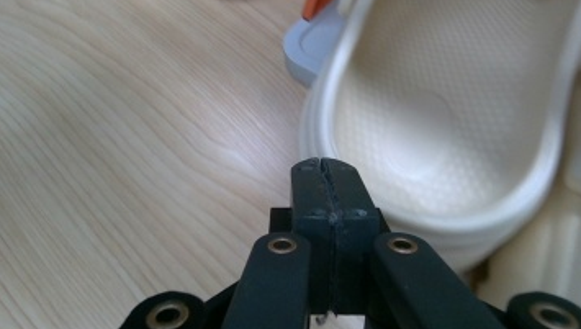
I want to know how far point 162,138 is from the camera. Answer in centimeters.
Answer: 19.5
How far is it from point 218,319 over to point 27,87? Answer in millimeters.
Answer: 236
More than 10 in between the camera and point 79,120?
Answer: No
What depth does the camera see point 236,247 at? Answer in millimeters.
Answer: 162
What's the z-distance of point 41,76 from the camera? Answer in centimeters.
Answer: 22.8
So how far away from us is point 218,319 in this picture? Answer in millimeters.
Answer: 61
